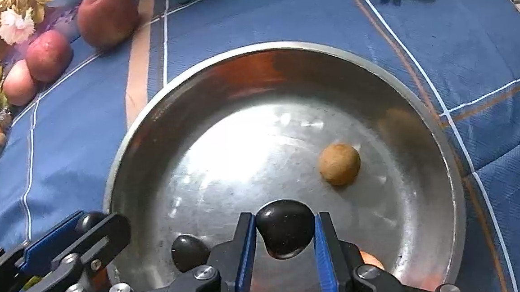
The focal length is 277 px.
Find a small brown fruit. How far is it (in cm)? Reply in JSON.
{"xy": [339, 164], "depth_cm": 15.6}
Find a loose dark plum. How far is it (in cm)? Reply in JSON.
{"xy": [190, 252], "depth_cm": 15.7}
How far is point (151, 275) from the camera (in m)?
0.164
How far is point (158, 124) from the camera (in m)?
0.188
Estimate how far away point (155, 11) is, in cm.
27.7
